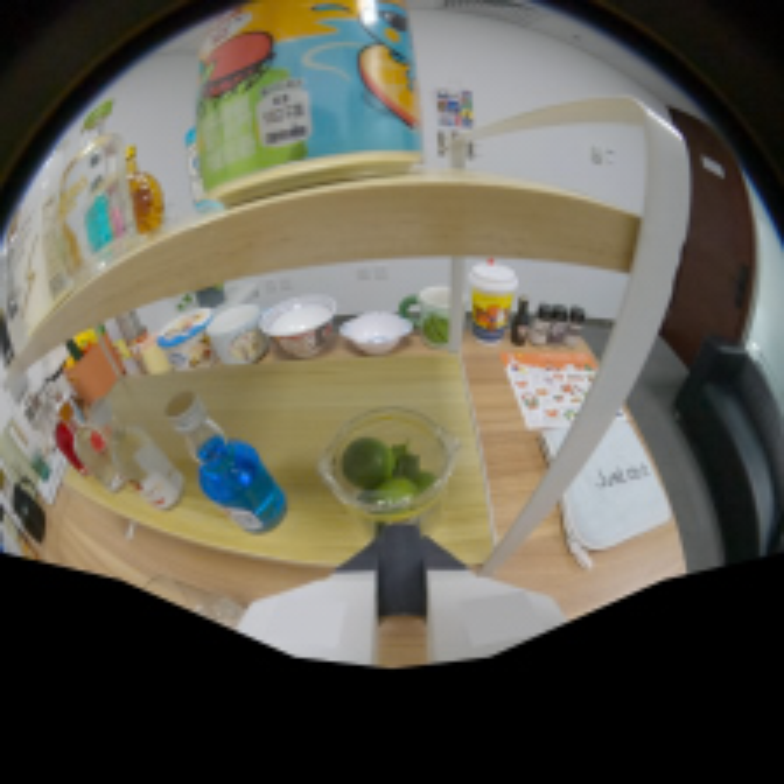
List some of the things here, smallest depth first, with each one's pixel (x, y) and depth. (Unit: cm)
blue bottle: [232, 474], 13.5 cm
white pouch: [617, 495], 29.3 cm
colorful snack canister: [491, 285], 47.8 cm
colorful snack canister: [187, 344], 50.6 cm
green and white mug: [428, 309], 52.0 cm
small black bottle: [558, 323], 52.2 cm
small black bottle: [575, 327], 52.5 cm
small black bottle: [540, 327], 53.1 cm
small black bottle: [519, 327], 53.9 cm
white enamel bowl: [372, 330], 56.7 cm

